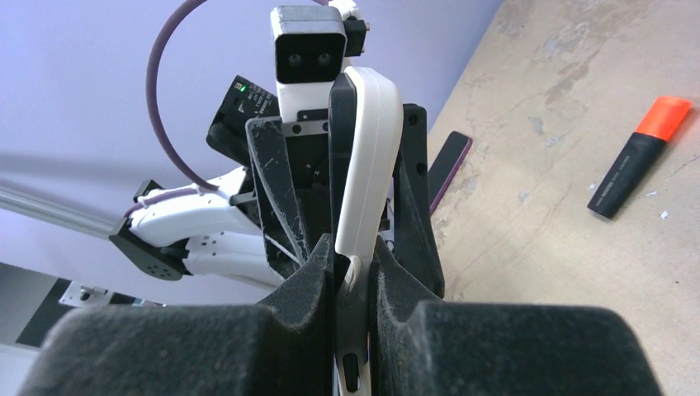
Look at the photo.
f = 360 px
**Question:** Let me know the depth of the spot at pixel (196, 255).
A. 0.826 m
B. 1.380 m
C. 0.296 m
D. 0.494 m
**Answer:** D

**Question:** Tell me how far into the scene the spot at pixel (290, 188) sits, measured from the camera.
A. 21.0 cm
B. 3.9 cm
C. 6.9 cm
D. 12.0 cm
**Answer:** A

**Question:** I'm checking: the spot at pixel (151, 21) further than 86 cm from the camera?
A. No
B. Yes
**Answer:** A

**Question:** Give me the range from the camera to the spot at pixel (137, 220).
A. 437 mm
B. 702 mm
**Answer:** A

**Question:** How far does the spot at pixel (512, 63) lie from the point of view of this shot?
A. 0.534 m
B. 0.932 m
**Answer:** A

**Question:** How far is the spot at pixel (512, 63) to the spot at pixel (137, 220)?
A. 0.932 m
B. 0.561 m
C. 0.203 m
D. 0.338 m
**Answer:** B

